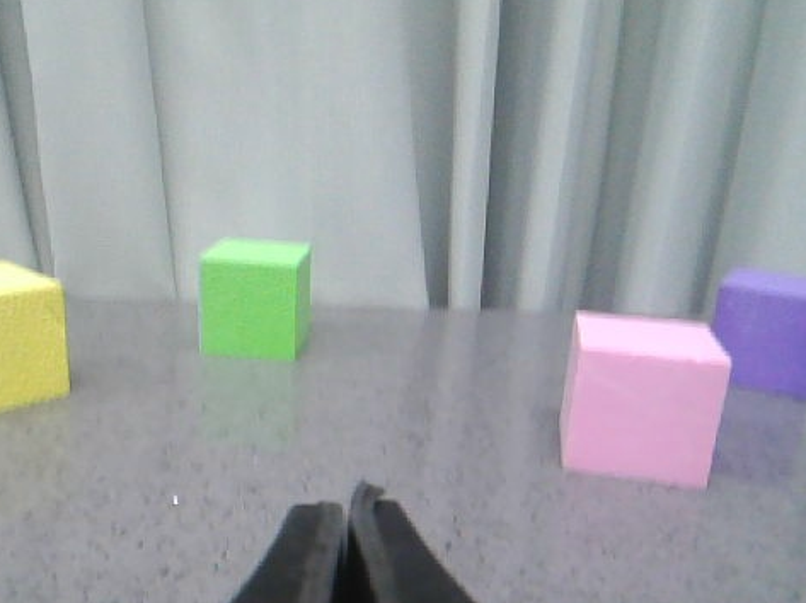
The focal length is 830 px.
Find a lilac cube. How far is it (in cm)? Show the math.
Pixel: (772, 315)
Endpoints: (757, 389), (781, 274)
Span in the image = √((781 - 757)² + (389 - 274)²) = 117 px
Real span ≈ 7.3 cm
Distance from the camera = focal length · real span / span in the image = 830 · 7.3 / 117 = 51.8 cm
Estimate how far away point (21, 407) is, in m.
0.426
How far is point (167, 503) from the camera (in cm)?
34.0
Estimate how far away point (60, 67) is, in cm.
57.7
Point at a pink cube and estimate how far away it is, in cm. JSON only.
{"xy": [646, 379], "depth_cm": 36.6}
